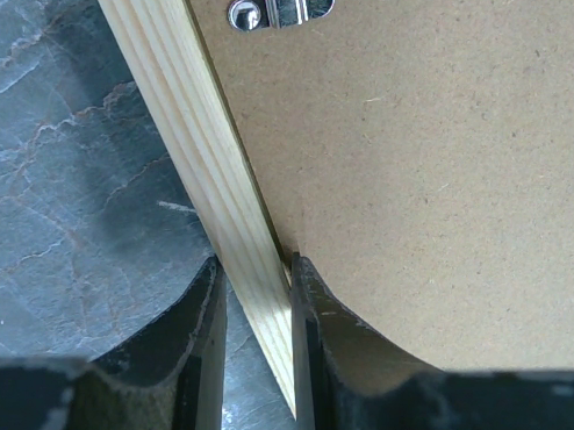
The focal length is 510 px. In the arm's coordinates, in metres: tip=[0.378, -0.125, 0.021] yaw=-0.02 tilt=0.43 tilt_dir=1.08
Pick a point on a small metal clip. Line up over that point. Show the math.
Small metal clip: at (285, 8)
Going straight down, the gripper lands at: (259, 264)
Error right in the image ≈ 0.007 m
Error up in the image ≈ 0.071 m
Image right, in the arm's axes = (cos(yaw), sin(yaw)) = (cos(-0.02), sin(-0.02)) = (1.000, -0.020)
Image up, in the arm's axes = (-sin(yaw), cos(yaw)) = (0.020, 1.000)
Move = error right × image right + error up × image up = 0.007 × (1.000, -0.020) + 0.071 × (0.020, 1.000) = (0.008, 0.071) m
Goal = tip + move = (0.378, -0.125) + (0.008, 0.071) = (0.386, -0.054) m
Length of the move = √(0.008² + 0.071²) = 0.071 m
Already lined up (within 0.02 m)? 0.071 ≥ 0.02, so no
